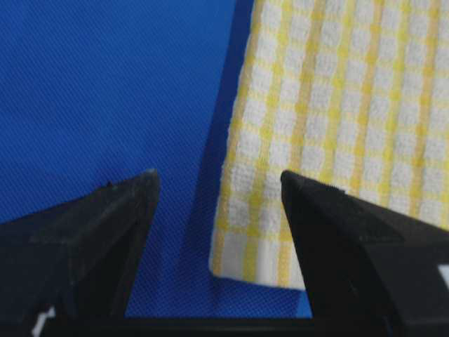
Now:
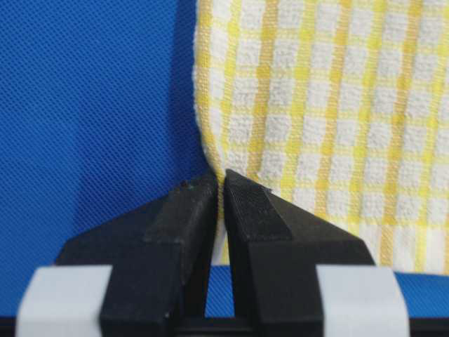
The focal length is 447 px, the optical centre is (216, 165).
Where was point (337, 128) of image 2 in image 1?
[367, 162]
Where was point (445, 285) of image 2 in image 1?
out of view
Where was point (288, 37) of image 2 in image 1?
[323, 82]
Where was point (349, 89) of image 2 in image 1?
[376, 129]
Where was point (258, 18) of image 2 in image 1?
[298, 65]
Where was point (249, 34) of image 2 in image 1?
[290, 77]
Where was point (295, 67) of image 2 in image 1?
[329, 107]
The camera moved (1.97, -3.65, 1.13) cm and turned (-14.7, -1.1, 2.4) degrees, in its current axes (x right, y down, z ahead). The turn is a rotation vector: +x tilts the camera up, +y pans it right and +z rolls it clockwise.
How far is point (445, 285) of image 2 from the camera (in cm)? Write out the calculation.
In image 1: out of view, so can't triangulate
Estimated depth: about 18.4 cm
